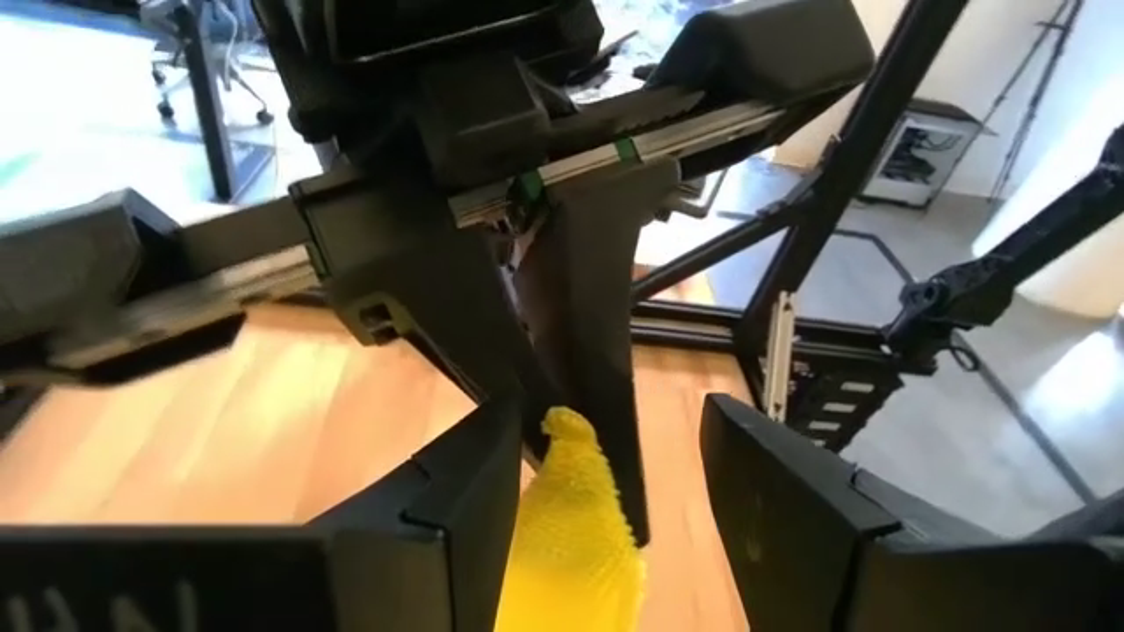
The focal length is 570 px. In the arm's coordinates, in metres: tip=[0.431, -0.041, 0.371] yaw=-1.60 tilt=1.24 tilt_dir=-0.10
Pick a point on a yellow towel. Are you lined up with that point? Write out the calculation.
Yellow towel: pixel (575, 562)
Where the gripper would land if lowered straight down: (611, 440)
Error right in the image ≈ -0.005 m
Error up in the image ≈ -0.017 m
Image right, in the arm's axes = (cos(yaw), sin(yaw)) = (cos(-1.60), sin(-1.60)) = (-0.029, -1.000)
Image up, in the arm's axes = (-sin(yaw), cos(yaw)) = (1.000, -0.029)
Move = error right × image right + error up × image up = -0.005 × (-0.029, -1.000) + (-0.017) × (1.000, -0.029) = (-0.017, 0.005) m
New position = tip + move = (0.431, -0.041) + (-0.017, 0.005) = (0.414, -0.036) m
Length of the move = √((-0.017)² + 0.005²) = 0.018 m
Lined up (within 0.02 m)? 0.018 < 0.02, so yes
